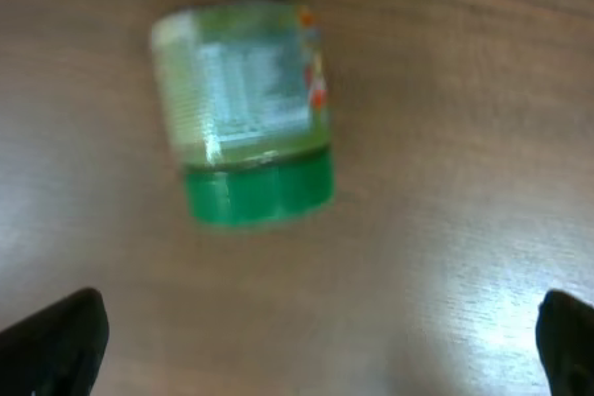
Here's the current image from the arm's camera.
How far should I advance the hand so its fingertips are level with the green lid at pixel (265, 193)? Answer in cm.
7.2 centimetres

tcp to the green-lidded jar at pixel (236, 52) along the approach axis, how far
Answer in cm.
8.4 centimetres

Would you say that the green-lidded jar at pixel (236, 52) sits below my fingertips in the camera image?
No

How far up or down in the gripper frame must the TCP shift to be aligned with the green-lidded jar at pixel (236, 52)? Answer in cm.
4.2 centimetres up

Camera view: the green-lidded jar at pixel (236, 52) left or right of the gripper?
Left

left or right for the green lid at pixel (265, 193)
Left

